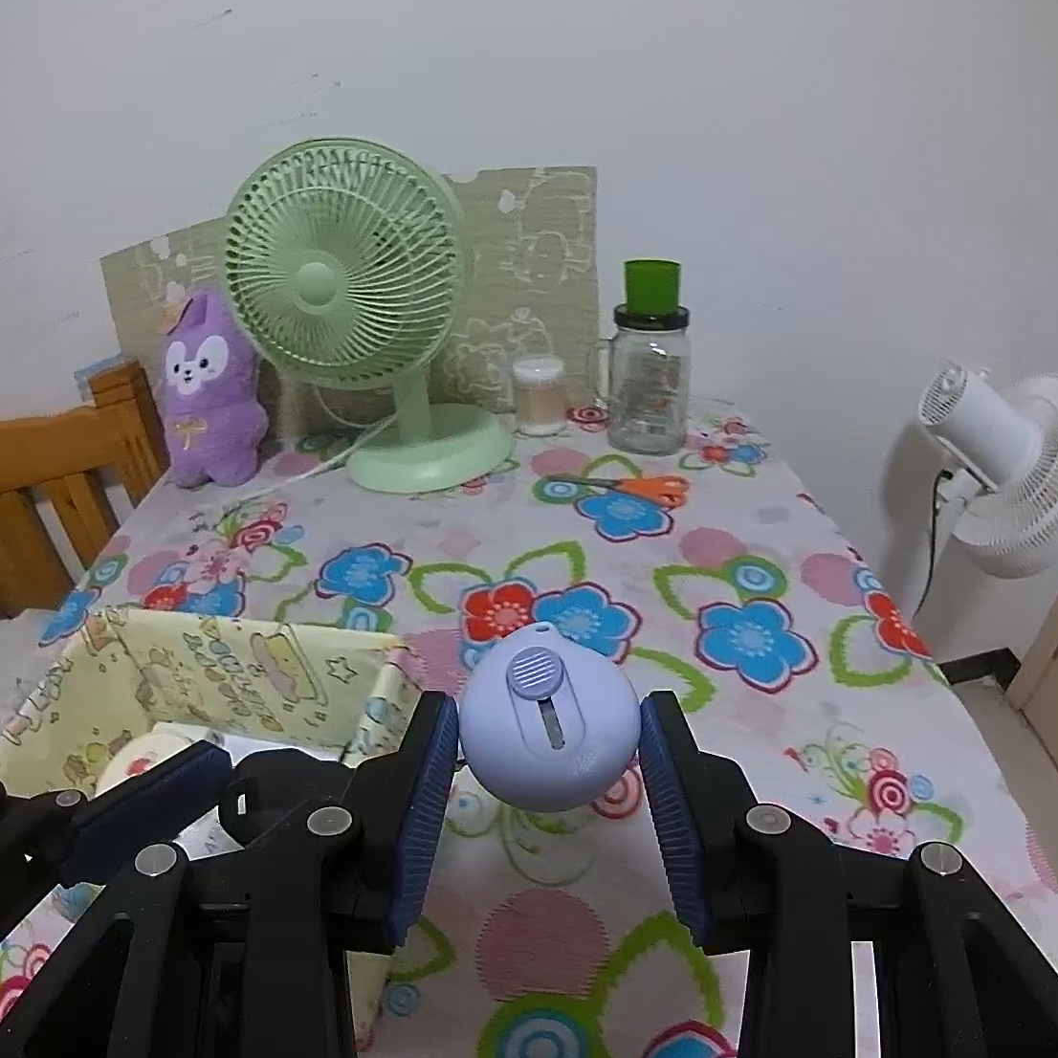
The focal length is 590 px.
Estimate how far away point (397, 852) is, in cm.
7.3
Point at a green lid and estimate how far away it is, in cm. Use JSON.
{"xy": [651, 287], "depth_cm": 47.9}
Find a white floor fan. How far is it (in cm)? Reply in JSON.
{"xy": [1020, 470], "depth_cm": 53.9}
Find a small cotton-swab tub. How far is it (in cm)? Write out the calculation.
Pixel: (538, 395)
Opposite edges: (537, 355), (541, 436)
Size in the image = √((541 − 537)² + (436 − 355)²) = 81 px
Actual size ≈ 8.6 cm
Depth = focal length × actual size / size in the image = 590 × 8.6 / 81 = 62.6 cm
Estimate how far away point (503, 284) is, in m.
0.593
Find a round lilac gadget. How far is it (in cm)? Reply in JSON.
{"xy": [548, 726], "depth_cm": 11.7}
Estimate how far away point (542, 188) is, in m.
0.532
